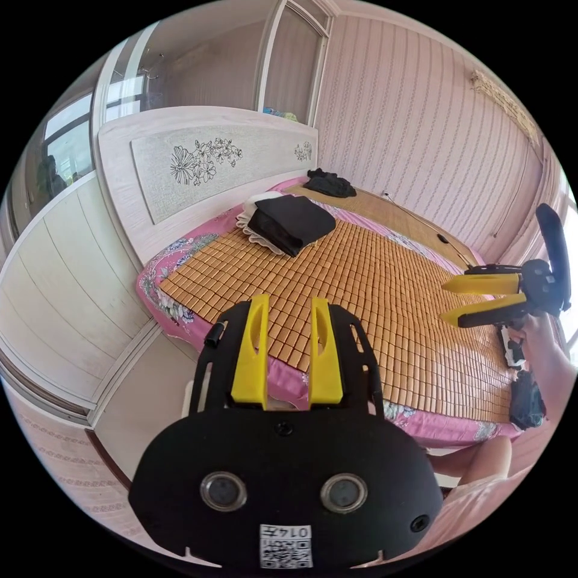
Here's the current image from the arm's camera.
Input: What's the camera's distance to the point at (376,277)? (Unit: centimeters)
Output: 63.7 centimeters
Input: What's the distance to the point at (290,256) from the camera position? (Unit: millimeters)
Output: 612 millimeters
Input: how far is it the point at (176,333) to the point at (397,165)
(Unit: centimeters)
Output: 238.9 centimeters
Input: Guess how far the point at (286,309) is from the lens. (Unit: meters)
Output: 0.486 meters
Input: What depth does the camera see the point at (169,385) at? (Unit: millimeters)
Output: 768 millimeters
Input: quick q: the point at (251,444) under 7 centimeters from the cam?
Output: yep
